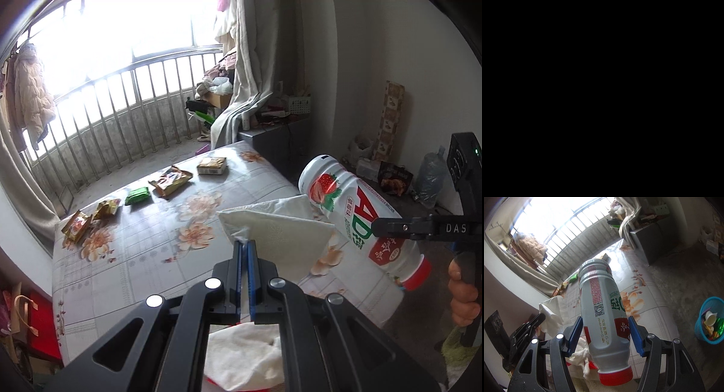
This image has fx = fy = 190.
As the crow flies, the white paper napkin seen at (280, 235) to the small box seen at (211, 166) is 369 millimetres.
Depth comparison of the small box seen at (211, 166) and the white paper napkin seen at (280, 235): the farther is the small box.
Relative to the camera, the floral cloth seen at (135, 253) sits at a depth of 301 millimetres.
As the crow flies, the spot at (367, 310) to the floral cloth seen at (135, 253) is 402 millimetres.
Along the camera's viewing axis, the spot at (213, 264) is 279 millimetres out.
In terms of distance to the camera, between the spot at (322, 261) and the spot at (367, 310) the larger belongs to the spot at (322, 261).
Depth-wise, of the spot at (99, 285) and the spot at (337, 178), the nearer is the spot at (337, 178).
The camera is separated from the spot at (184, 186) by 445 millimetres.
